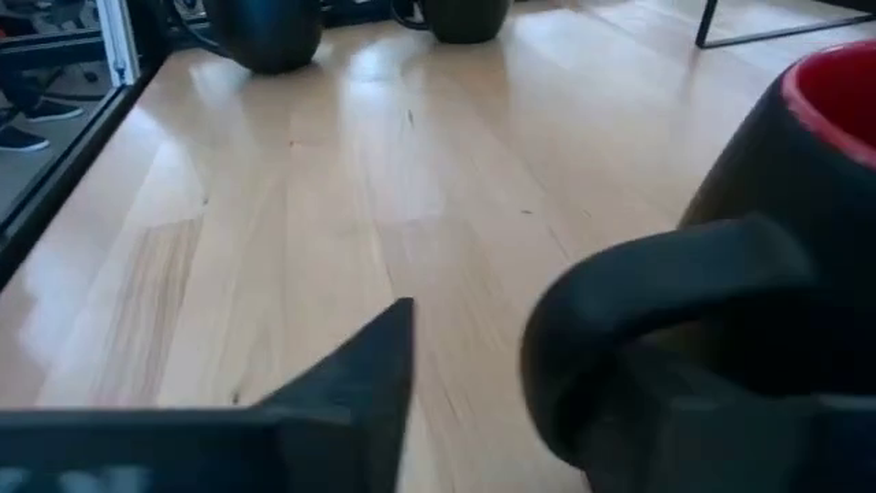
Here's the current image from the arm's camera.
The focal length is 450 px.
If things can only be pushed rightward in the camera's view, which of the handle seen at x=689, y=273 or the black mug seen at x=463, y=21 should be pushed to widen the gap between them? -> The handle.
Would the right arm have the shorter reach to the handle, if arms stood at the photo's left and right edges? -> Yes.
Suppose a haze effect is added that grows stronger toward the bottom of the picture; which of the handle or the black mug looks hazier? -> The handle.
